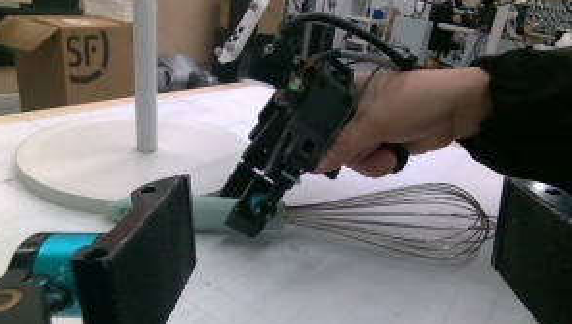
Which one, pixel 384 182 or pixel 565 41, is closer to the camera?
pixel 384 182

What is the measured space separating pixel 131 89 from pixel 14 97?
94.8 cm

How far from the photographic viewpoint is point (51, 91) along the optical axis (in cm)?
180.1

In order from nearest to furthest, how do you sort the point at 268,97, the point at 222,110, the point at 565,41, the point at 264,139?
1. the point at 264,139
2. the point at 222,110
3. the point at 268,97
4. the point at 565,41

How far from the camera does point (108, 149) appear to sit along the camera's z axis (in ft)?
1.292

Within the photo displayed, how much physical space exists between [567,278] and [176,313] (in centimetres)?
20.3

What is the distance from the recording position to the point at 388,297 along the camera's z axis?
0.876 feet

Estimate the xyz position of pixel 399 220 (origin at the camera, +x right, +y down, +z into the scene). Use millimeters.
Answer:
(101, 52, 367)

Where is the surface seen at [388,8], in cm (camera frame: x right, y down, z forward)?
(116.4, -173.9, 477.9)

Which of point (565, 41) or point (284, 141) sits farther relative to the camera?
point (565, 41)

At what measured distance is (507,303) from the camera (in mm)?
277

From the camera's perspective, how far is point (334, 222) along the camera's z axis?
34.5 centimetres

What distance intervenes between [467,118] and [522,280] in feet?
0.754

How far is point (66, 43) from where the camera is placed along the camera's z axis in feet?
5.676

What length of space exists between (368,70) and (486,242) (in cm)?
18.1

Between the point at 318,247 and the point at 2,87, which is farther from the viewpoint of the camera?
the point at 2,87

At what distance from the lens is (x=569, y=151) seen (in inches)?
10.80

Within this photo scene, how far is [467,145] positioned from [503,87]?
2.02 inches

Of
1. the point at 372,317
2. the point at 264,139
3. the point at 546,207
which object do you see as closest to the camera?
the point at 546,207

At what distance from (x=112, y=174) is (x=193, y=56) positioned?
10.618ft

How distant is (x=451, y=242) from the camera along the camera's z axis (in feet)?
1.129

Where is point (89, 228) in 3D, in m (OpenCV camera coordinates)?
(-0.137, 0.047, 0.295)

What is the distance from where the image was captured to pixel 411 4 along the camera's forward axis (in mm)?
4722
